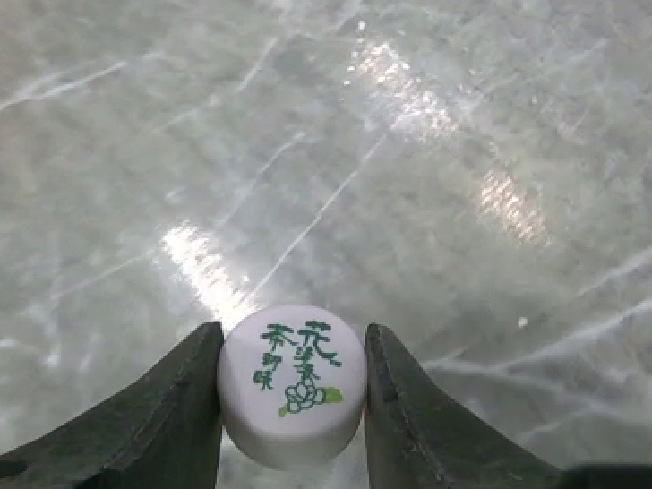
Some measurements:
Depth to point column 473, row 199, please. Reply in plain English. Point column 473, row 199 has a depth from the camera of 208 mm.
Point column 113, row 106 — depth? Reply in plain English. The depth of point column 113, row 106 is 235 mm.
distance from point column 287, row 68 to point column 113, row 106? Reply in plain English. The estimated distance from point column 113, row 106 to point column 287, row 68 is 61 mm.
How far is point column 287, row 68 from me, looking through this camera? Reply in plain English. The camera's distance to point column 287, row 68 comes out to 223 mm.
